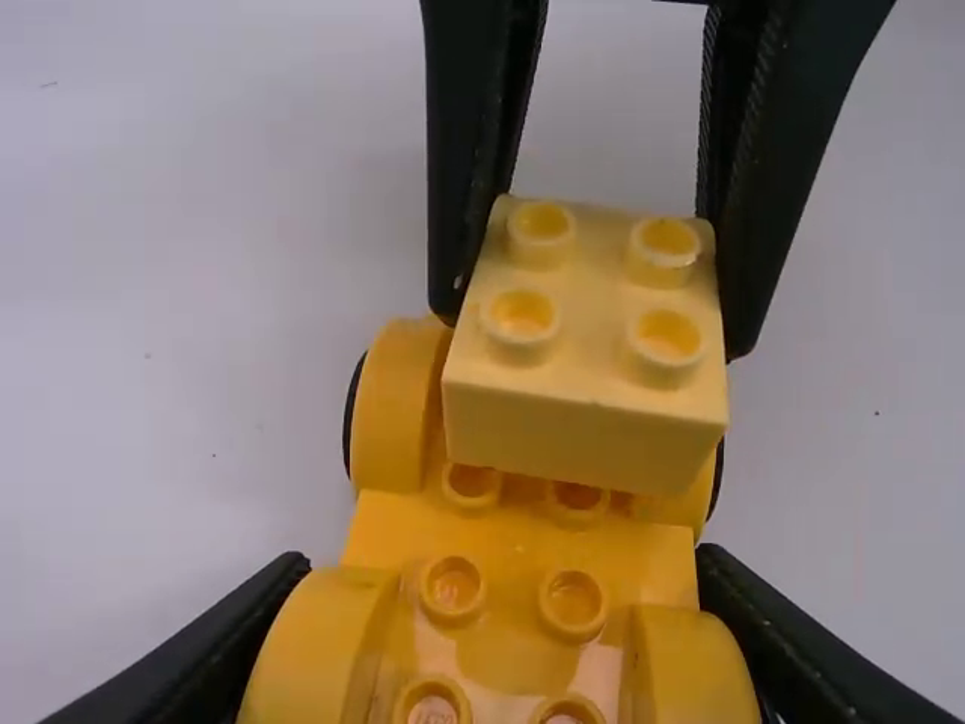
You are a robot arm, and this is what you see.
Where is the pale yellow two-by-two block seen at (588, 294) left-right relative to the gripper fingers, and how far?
right: 1.1 cm
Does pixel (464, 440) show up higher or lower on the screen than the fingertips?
higher
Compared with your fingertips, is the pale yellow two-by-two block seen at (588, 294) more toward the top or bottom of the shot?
top
